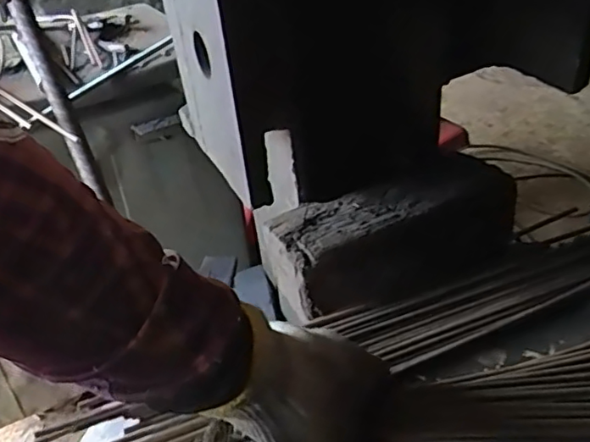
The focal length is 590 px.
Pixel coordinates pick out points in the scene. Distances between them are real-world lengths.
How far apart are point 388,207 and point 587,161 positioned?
45.95 inches

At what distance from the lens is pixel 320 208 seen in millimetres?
545

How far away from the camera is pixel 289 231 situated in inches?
20.40

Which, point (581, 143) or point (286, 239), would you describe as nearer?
point (286, 239)

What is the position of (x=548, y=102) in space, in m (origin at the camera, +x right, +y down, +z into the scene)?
(0.753, -0.353, 1.745)

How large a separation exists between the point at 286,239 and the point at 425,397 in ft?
0.60

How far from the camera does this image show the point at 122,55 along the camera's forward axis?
2.551 ft

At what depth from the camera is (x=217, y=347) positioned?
293 mm

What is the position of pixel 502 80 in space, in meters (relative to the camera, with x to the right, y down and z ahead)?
(0.639, -0.435, 1.814)

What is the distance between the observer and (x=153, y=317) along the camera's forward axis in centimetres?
28.3

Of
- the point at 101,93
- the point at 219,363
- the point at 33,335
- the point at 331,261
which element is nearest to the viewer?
the point at 33,335

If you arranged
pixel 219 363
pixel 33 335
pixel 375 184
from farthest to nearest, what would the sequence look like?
pixel 375 184, pixel 219 363, pixel 33 335

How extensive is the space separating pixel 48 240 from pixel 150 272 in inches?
2.05

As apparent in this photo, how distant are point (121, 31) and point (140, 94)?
172mm

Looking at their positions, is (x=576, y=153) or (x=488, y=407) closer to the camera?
(x=488, y=407)

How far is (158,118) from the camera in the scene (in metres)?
0.76

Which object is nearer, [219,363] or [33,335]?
[33,335]

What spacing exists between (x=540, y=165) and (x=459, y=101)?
0.41 metres

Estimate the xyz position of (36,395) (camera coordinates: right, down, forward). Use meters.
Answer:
(-0.384, 0.259, 0.876)

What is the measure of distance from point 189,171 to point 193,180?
0.01 m

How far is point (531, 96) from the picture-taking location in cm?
177.5

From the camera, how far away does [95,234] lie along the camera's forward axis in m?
0.28

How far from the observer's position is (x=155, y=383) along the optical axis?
0.988 feet
